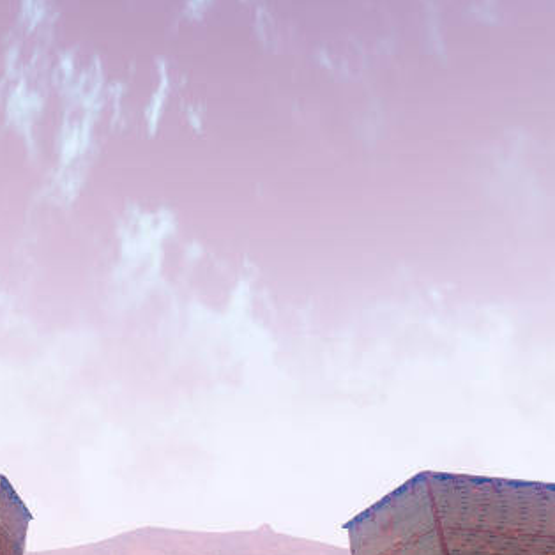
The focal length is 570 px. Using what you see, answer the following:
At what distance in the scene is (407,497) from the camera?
26.5 meters

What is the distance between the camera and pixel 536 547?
2512cm

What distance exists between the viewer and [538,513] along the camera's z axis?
1027 inches

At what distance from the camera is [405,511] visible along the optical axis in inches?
1041

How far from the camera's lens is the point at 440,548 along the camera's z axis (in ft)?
78.2

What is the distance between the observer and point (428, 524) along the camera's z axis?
24788 millimetres

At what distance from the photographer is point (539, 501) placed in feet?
86.9
